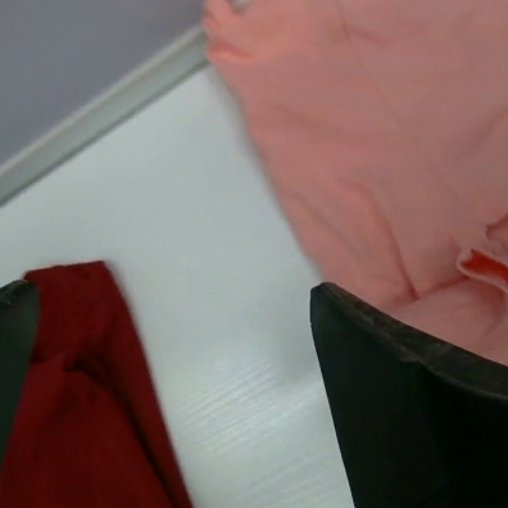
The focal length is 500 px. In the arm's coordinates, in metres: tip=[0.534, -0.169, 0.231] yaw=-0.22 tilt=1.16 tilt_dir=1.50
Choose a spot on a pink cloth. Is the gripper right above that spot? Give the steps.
Pink cloth: at (411, 75)
Spot straight below the gripper: (289, 330)
Offset right in the picture ≈ 0.099 m
Offset up in the picture ≈ 0.176 m
Picture right, in the arm's axes = (cos(yaw), sin(yaw)) = (cos(-0.22), sin(-0.22)) = (0.976, -0.218)
Picture up, in the arm's axes = (-sin(yaw), cos(yaw)) = (0.218, 0.976)
Move = offset right × picture right + offset up × picture up = 0.099 × (0.976, -0.218) + 0.176 × (0.218, 0.976) = (0.135, 0.150) m
New position = tip + move = (0.534, -0.169) + (0.135, 0.150) = (0.669, -0.019) m
Distance to move = √(0.135² + 0.150²) = 0.202 m
Lined up (within 0.02 m)? 0.202 ≥ 0.02, so no
